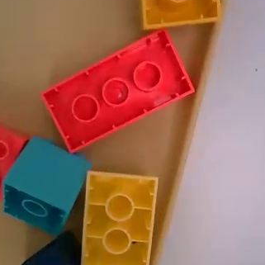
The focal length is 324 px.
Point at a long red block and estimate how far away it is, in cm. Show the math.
Location: (118, 89)
Edge pixels: (54, 122), (180, 59)
Apparent size = sqrt((180 - 54)**2 + (122 - 59)**2) = 141 px
Actual size ~ 6.5 cm
Depth = focal length * actual size / apparent size = 324 * 6.5 / 141 = 14.9 cm
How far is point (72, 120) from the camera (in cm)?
15.6
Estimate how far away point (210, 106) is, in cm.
16.4
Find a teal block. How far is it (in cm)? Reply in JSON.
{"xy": [46, 186], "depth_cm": 14.3}
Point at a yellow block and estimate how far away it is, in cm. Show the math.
Location: (117, 224)
Edge pixels: (84, 221), (152, 227)
Apparent size = sqrt((152 - 84)**2 + (227 - 221)**2) = 68 px
Actual size ~ 3.2 cm
Depth = focal length * actual size / apparent size = 324 * 3.2 / 68 = 15.2 cm
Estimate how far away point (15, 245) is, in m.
0.180
